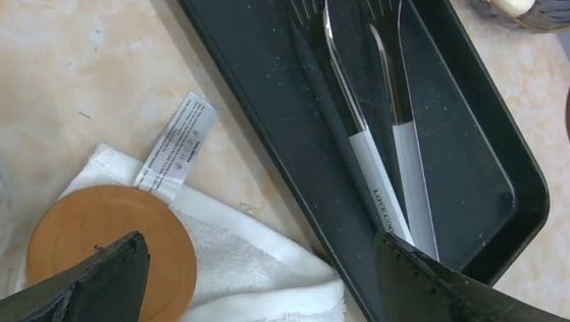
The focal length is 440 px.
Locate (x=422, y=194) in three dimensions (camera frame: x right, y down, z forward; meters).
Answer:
(0.105, 0.026, 0.342)

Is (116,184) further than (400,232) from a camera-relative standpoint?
No

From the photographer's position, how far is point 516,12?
1.475 ft

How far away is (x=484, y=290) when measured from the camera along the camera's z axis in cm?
9.7

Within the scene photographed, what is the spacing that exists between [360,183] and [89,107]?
203 mm

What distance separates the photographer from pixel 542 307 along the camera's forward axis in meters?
0.42

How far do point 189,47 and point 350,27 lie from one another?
14.6 cm

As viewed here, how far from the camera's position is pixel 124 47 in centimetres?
28.2

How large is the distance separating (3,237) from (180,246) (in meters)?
0.10

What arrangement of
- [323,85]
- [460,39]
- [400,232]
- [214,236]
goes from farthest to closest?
[460,39] > [323,85] > [400,232] > [214,236]

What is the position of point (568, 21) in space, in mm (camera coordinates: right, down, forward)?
(295, -144, 481)

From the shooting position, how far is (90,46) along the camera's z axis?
272 mm

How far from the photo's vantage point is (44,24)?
0.856 feet

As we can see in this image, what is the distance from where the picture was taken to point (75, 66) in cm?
26.4

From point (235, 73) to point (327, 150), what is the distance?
0.09 metres

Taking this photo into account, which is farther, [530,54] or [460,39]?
[530,54]

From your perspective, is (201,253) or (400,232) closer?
(201,253)

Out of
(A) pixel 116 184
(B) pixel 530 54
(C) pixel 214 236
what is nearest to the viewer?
(A) pixel 116 184

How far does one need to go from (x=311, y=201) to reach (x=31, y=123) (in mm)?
188

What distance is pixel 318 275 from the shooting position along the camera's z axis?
0.30 meters

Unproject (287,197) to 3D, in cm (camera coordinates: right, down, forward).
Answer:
(0.1, 2.6, 31.3)

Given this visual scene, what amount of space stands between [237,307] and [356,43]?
236mm

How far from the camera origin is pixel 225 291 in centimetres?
26.8
